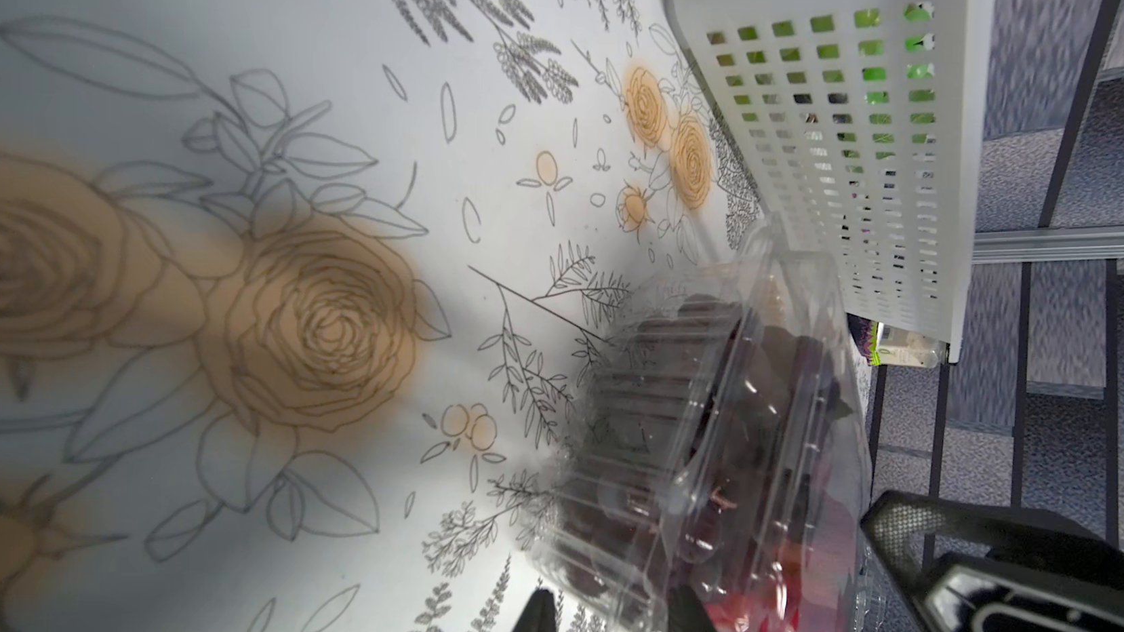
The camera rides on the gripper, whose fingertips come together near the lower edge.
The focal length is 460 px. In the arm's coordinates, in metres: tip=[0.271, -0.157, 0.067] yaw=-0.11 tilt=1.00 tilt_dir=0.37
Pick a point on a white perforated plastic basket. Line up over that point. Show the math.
White perforated plastic basket: pixel (836, 40)
Going straight down, the gripper lands at: (456, 538)
Error right in the picture ≈ 0.101 m
Error up in the picture ≈ 0.143 m
Picture right, in the arm's axes = (cos(yaw), sin(yaw)) = (cos(-0.11), sin(-0.11)) = (0.994, -0.110)
Picture up, in the arm's axes = (-sin(yaw), cos(yaw)) = (0.110, 0.994)
Move = error right * picture right + error up * picture up = 0.101 * (0.994, -0.110) + 0.143 * (0.110, 0.994) = (0.116, 0.131) m
Target = tip + move = (0.271, -0.157) + (0.116, 0.131) = (0.387, -0.026) m
Length of the move = sqrt(0.116^2 + 0.131^2) = 0.175 m
Lined up before the move (within 0.02 m)? 0.175 >= 0.02, so no
